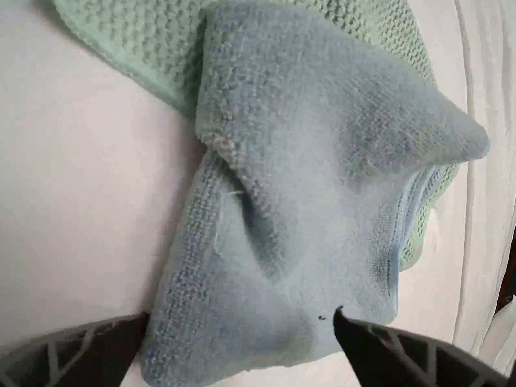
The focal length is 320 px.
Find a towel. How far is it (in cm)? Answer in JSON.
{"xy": [325, 133], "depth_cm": 11.6}
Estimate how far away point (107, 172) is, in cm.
9.5
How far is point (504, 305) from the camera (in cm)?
121.8
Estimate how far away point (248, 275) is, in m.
0.115
